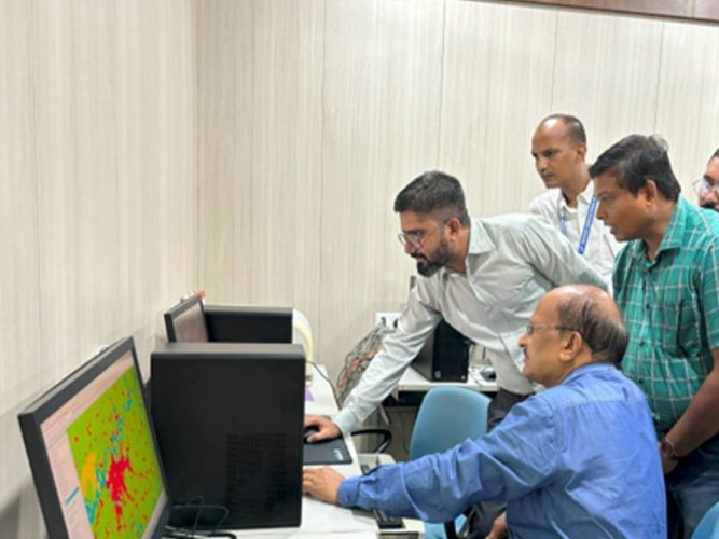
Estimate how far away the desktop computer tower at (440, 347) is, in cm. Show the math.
Opposite edges: (460, 333), (427, 380)
Real size ≈ 27.5 cm
Size in pixels = sqrt((460 - 427)^2 + (380 - 333)^2) = 57 px
Focal length ≈ 670 px
Depth = focal length * real size / size in pixels = 670 * 27.5 / 57 = 323.2 cm
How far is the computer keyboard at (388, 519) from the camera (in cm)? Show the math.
Opposite edges: (370, 512), (404, 522)
Real size ≈ 8.2 cm
Size in pixels = sqrt((404 - 370)^2 + (522 - 512)^2) = 35 px
Depth = focal length * real size / size in pixels = 670 * 8.2 / 35 = 157.0 cm
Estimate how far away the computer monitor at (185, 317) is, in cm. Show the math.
Opposite edges: (194, 293), (194, 342)
Real size ≈ 15.0 cm
Size in pixels = 342 - 293 = 49 px
Depth = focal length * real size / size in pixels = 670 * 15.0 / 49 = 205.1 cm
